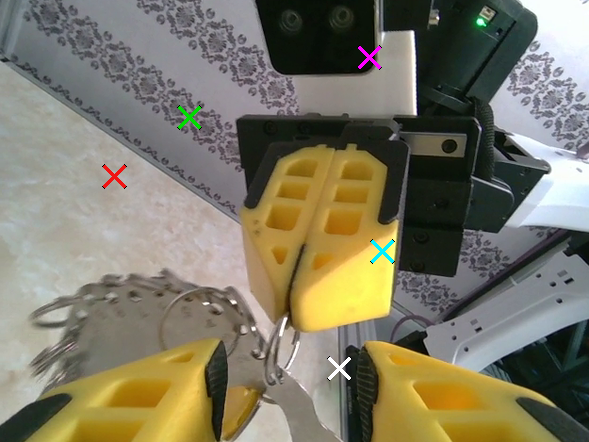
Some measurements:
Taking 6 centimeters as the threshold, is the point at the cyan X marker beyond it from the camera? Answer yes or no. yes
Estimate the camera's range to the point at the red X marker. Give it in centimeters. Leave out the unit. 53.3
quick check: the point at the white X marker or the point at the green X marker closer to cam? point at the white X marker
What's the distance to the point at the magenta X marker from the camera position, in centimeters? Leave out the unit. 13.6
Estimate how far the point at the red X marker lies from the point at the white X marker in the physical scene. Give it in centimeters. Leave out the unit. 44.0
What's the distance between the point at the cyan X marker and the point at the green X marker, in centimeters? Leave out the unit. 62.0
